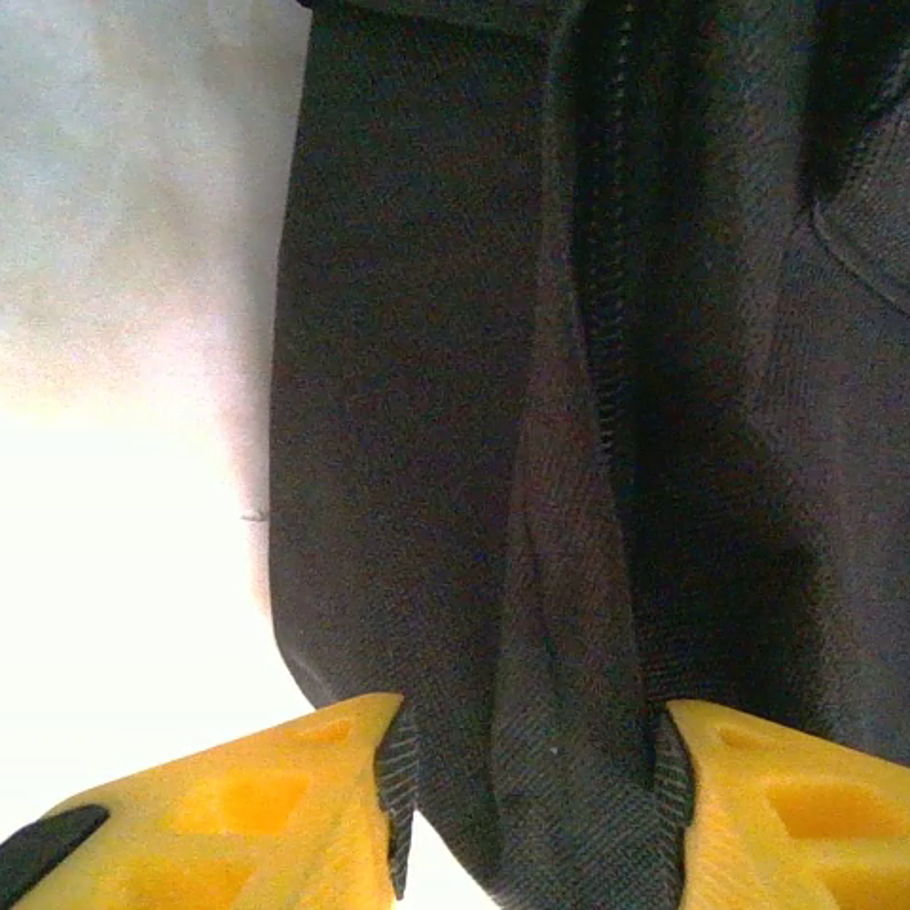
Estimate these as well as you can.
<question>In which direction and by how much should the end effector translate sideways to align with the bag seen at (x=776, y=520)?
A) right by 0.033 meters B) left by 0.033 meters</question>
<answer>A) right by 0.033 meters</answer>
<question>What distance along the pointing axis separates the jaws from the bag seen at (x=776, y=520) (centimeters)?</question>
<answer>1.9 centimeters.</answer>
